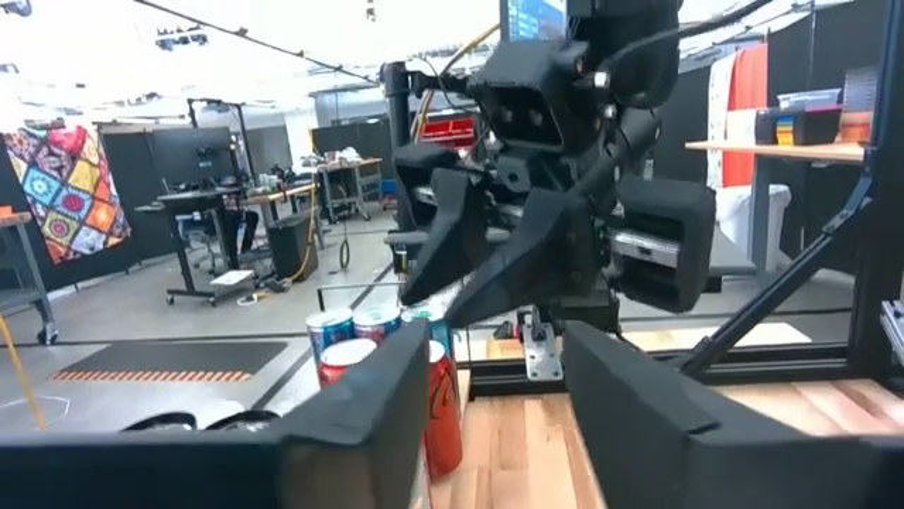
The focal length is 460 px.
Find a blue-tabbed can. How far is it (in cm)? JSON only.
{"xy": [331, 324], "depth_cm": 49.8}
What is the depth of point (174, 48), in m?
5.15
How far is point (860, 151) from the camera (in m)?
1.83
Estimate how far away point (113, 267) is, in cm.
515.8
